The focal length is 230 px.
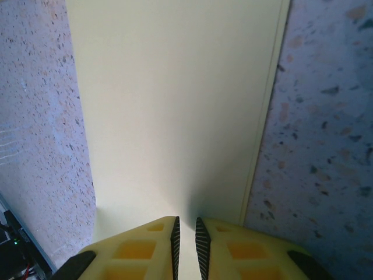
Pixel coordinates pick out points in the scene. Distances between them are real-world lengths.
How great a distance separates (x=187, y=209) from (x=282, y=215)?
3.9 centimetres

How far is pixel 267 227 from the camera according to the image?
7.2 cm

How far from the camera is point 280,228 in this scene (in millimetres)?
69

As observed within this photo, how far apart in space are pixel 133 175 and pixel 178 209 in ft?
0.10

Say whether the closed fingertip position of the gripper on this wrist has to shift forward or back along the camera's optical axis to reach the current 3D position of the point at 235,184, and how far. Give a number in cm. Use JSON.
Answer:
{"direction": "back", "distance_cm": 1.9}

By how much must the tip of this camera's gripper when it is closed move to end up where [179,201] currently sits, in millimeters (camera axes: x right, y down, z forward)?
(-5, -10, 3)

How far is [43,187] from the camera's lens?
0.777 ft

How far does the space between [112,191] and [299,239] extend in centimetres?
10.2

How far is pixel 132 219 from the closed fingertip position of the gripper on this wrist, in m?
0.05

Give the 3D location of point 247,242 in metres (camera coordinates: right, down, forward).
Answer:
(0.018, 0.030, 0.069)

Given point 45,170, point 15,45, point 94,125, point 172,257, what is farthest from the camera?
point 45,170

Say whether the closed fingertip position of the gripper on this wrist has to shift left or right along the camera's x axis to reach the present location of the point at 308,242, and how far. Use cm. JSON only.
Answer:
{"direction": "right", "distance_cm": 3.3}

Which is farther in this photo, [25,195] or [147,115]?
[25,195]

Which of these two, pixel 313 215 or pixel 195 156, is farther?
pixel 195 156

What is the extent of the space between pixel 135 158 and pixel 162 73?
4.4 cm

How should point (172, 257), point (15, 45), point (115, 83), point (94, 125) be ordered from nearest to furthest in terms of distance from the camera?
point (172, 257) → point (115, 83) → point (94, 125) → point (15, 45)

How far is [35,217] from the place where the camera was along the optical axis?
32.1 cm

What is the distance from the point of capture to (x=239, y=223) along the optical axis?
7.9 centimetres

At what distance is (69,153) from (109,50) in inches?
3.72

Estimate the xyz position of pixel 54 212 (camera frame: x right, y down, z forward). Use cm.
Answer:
(-14.1, 7.5, 24.0)

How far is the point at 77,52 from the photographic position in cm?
11.0

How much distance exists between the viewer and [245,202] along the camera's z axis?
0.07 meters

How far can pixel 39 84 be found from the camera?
0.15 m

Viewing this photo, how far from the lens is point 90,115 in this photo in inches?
4.78

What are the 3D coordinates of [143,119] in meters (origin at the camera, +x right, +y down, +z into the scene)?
(-0.018, -0.009, 0.094)

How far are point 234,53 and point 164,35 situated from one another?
26 millimetres

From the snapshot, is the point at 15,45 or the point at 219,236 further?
the point at 15,45
